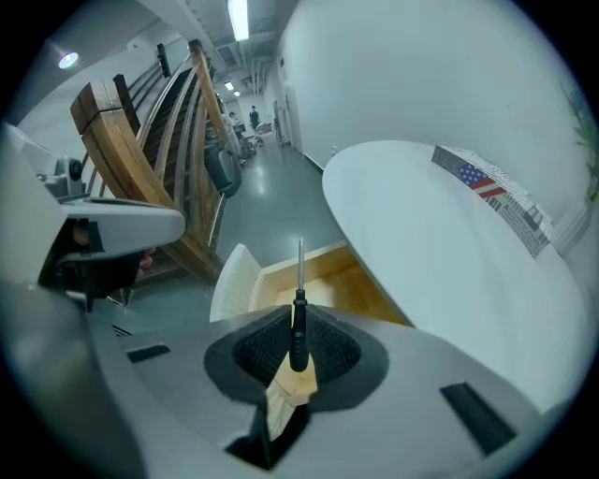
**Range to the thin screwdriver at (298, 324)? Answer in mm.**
103 mm

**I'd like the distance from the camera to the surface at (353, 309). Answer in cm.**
27.2 cm

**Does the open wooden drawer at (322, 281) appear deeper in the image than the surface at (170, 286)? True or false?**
false

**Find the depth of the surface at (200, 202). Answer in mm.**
1096 mm

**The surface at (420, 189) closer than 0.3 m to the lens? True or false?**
true

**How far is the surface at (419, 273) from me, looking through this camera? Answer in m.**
0.085 m

